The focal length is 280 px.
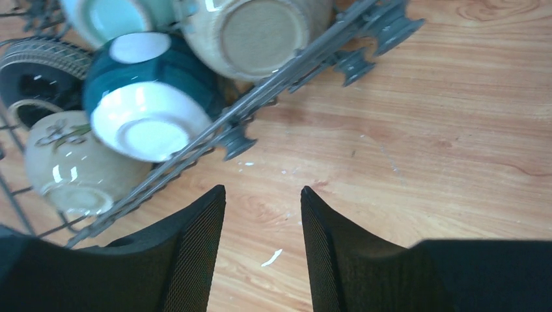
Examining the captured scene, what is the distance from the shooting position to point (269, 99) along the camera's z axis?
0.195 metres

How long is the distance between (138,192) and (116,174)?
0.142 feet

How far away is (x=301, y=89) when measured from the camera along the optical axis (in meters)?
0.256

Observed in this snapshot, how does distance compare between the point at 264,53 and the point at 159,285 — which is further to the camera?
the point at 264,53

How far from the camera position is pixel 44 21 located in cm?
36.1

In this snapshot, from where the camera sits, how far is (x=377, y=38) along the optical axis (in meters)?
0.146

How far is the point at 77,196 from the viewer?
264mm

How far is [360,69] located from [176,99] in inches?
5.26

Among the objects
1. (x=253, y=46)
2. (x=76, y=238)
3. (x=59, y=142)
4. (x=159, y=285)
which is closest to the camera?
(x=159, y=285)

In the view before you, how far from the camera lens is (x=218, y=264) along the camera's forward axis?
0.335 metres

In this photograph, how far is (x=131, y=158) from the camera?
10.86 inches

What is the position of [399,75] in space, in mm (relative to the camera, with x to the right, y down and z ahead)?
(101, -64, 223)

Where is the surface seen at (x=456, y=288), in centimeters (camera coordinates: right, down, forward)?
(2.0, 1.5, 3.0)

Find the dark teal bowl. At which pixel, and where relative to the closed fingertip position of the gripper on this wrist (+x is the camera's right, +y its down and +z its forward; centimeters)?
(150, 97), offset (-8.1, -5.9, 4.7)

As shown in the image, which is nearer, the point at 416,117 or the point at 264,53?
the point at 264,53

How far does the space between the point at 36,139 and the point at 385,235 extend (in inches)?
12.82

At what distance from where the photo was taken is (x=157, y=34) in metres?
0.211

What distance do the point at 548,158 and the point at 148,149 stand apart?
0.298 meters
